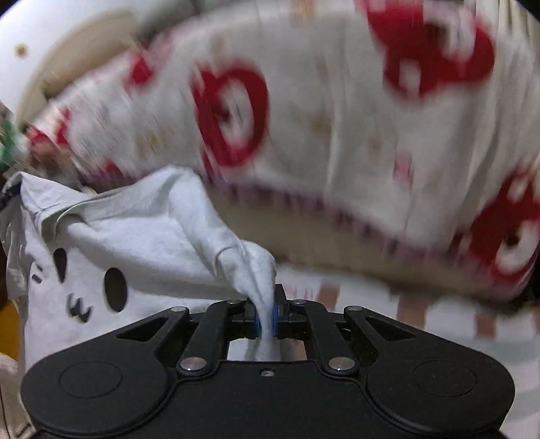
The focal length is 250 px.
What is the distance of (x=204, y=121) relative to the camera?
18.49 inches

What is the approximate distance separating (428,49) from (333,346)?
16.08 inches

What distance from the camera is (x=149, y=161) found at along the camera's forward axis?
0.614 metres

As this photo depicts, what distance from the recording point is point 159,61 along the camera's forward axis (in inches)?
17.71

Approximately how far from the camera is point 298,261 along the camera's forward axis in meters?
0.608

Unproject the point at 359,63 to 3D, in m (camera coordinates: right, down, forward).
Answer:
(0.141, -0.260, 0.301)

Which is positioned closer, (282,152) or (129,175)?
(282,152)

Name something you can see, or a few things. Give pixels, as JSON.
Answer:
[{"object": "white shirt", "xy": [111, 243]}]

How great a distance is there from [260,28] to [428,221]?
0.438 metres

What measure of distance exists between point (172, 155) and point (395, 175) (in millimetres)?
496

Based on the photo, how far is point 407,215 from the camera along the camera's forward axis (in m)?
0.372

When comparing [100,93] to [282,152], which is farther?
[100,93]

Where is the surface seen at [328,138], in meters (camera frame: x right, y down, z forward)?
(0.104, -0.163, 0.397)

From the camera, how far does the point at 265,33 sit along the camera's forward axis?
336 millimetres

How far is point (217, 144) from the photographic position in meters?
0.473

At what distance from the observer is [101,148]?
68.8 centimetres

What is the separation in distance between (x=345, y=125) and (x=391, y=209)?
0.520 feet

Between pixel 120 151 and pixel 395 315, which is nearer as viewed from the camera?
pixel 395 315
